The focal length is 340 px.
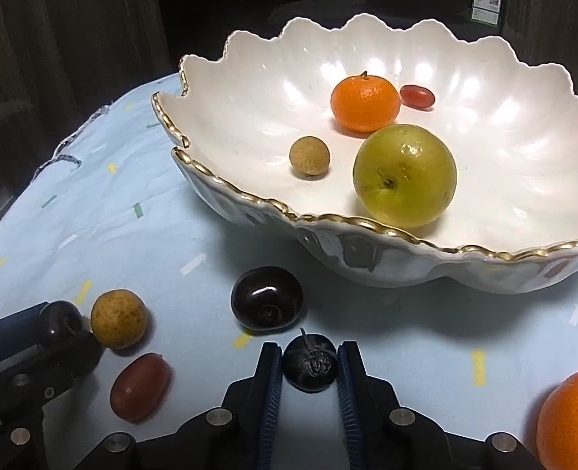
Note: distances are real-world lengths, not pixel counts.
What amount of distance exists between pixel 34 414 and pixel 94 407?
0.038 metres

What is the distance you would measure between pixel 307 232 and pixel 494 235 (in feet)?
0.363

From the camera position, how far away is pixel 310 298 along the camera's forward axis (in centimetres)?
14.3

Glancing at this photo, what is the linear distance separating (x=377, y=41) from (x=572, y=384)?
0.291m

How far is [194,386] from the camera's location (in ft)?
0.393

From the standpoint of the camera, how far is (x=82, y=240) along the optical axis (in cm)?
18.2

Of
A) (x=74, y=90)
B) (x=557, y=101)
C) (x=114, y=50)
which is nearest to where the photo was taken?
(x=557, y=101)

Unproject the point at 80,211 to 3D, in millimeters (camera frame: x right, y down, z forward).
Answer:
(-144, -19, 202)

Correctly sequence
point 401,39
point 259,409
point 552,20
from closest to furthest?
point 259,409
point 401,39
point 552,20

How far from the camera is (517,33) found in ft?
1.194

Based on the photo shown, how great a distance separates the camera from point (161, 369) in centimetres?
11.7

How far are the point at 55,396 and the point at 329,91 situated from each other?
269 millimetres

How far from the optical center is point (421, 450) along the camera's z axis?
2.33 inches

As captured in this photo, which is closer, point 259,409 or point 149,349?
point 259,409

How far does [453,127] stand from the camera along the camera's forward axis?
8.89 inches

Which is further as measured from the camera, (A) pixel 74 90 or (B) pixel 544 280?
(A) pixel 74 90

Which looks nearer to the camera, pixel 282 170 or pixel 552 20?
pixel 282 170

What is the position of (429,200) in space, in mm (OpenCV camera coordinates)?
(58, -15, 133)

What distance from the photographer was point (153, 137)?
10.18 inches

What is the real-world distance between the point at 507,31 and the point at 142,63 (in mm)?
649

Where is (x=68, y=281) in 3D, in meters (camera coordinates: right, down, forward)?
(-0.124, 0.023, 0.161)

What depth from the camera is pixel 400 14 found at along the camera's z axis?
0.421 meters

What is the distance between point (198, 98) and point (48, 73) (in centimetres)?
40.5
